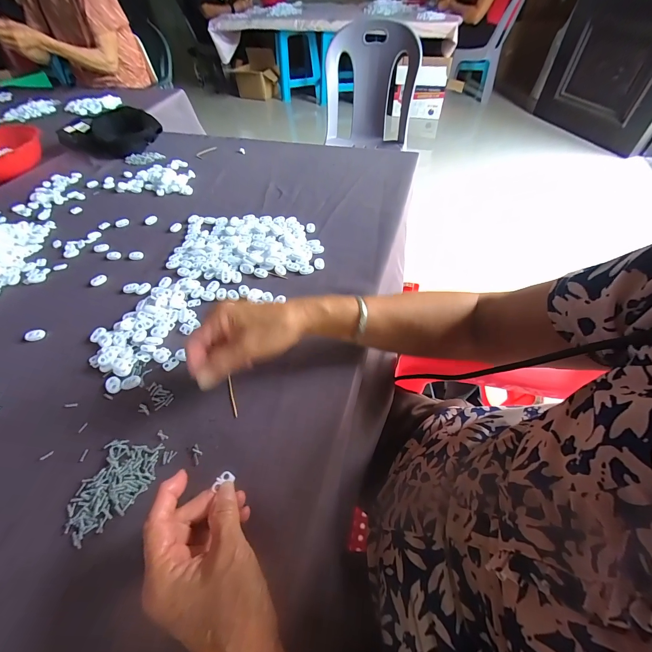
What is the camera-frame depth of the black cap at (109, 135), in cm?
79.9
